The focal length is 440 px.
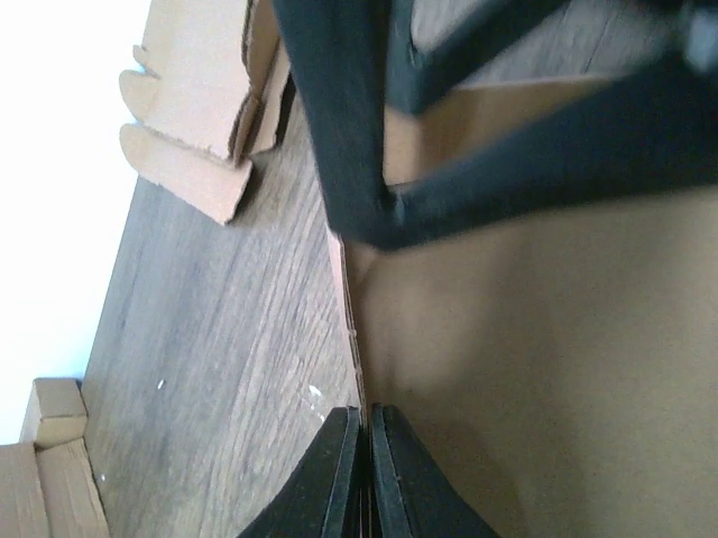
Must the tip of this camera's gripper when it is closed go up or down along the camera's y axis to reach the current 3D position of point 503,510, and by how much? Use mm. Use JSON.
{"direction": "down", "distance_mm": 19}

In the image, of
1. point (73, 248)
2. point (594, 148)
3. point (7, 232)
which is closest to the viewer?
point (594, 148)

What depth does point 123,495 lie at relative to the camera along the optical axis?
0.455m

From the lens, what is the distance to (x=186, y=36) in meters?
0.486

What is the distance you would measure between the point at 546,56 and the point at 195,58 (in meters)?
0.393

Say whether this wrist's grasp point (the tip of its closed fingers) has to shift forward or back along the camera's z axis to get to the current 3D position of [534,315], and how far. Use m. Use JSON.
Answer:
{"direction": "forward", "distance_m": 0.022}

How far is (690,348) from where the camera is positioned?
124 millimetres

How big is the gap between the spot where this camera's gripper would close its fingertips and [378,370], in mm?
16

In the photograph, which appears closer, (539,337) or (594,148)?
(594,148)

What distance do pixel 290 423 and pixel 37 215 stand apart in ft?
1.532

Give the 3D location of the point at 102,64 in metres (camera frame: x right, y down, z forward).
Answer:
(-0.317, -0.254, 0.528)

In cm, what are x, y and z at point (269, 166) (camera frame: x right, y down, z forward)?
(-7.3, -8.3, 34.1)

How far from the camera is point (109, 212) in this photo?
58.8 cm

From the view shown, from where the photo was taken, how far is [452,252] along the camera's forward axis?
0.122m

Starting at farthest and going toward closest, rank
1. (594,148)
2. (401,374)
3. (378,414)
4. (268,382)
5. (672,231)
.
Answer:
(268,382) > (672,231) > (401,374) > (378,414) > (594,148)

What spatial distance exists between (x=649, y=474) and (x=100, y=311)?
68.6cm

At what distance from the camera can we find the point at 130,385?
0.483 meters

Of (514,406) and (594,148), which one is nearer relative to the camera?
(594,148)

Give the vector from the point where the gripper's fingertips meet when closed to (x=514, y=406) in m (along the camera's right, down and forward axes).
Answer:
(0.036, -0.002, 0.012)

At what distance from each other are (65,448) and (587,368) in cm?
65.1

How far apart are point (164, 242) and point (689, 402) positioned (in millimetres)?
470

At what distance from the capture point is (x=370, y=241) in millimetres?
80

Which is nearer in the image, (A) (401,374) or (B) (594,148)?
(B) (594,148)

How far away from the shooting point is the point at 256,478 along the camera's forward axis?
0.300m

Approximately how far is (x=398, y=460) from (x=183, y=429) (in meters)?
0.373

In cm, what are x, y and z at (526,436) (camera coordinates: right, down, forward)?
(3.9, 3.9, 10.5)

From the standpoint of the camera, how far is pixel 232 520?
312 millimetres
